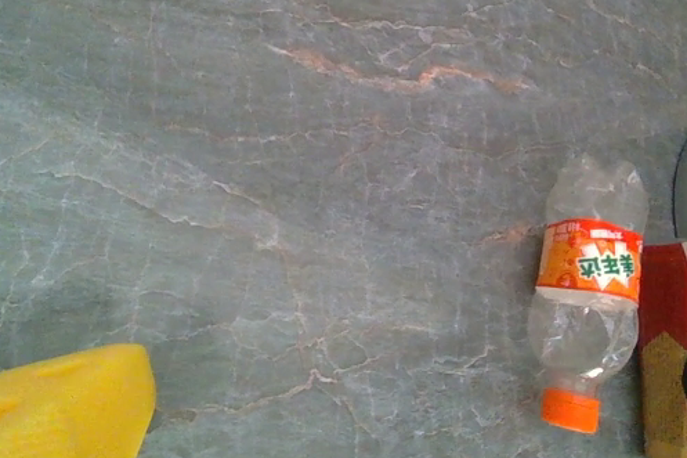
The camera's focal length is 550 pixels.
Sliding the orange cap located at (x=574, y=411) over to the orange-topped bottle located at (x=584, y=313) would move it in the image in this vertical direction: up.
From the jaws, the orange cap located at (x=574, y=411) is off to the right as seen in the photo.
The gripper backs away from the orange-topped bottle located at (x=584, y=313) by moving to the left.
